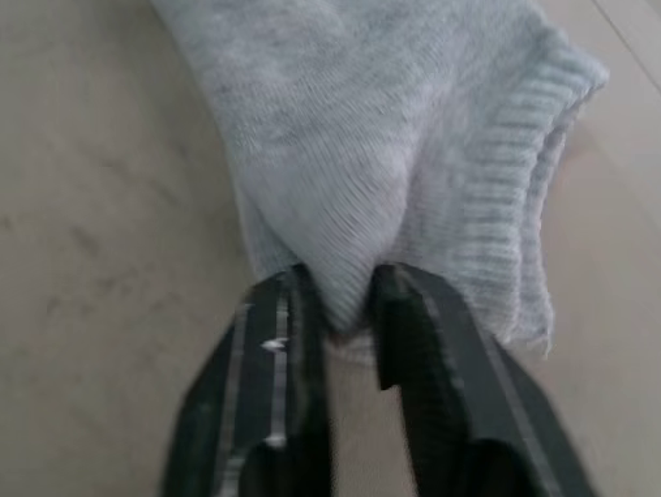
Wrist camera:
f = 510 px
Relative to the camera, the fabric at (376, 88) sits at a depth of 4.3 inches.
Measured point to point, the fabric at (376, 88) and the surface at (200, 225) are 1.9 inches apart.
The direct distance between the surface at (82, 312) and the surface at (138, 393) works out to 0.7 inches.
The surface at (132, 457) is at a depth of 3.5 inches.
